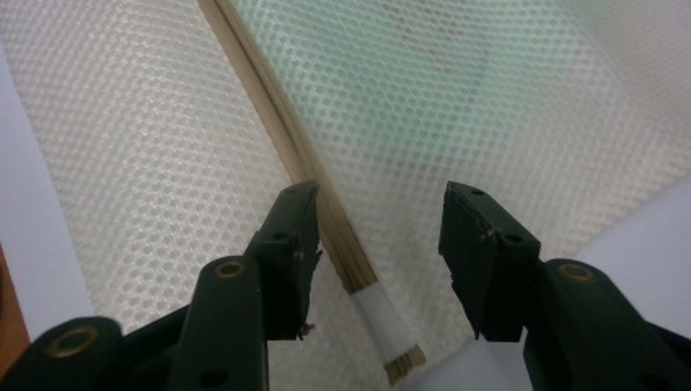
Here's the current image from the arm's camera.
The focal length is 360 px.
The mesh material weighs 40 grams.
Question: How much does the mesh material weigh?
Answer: The mesh material weighs 40 grams.

Question: Checking: how far is point column 354, row 35 from my camera right now? No need to be exact.
Answer: 15 cm.

Question: Tell me the distance from the viewpoint to the point near column 326, row 212. No need to be exact.
Answer: 12 cm.

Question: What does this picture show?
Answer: Two dark gripper fingers are above a pale mesh material, with a bundle of thin tan sticks wrapped in a white band near one end.

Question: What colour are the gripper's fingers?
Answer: Very dark, almost black

Question: is the camera less than 30 cm away from point column 418, row 127
Answer yes or no.
Answer: Yes.

Question: i need the depth for point column 33, row 251
No need to be exact.
Answer: 13 cm.

